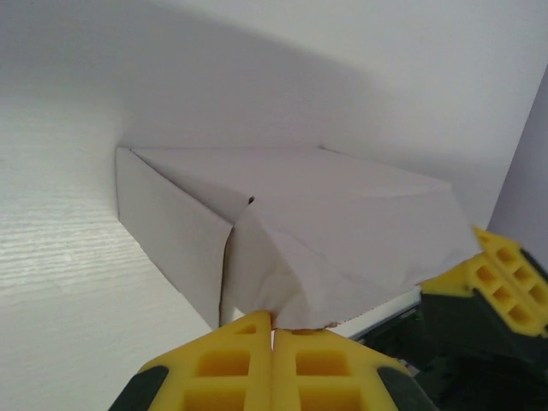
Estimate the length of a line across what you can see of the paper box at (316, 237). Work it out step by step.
Real span: about 16.6 cm
Endpoints: (136, 239), (474, 237)
Span in the image = sqrt((474 - 136)^2 + (239 - 237)^2) = 338 px
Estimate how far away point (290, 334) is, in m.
0.077
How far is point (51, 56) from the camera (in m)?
0.138
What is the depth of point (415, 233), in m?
0.133
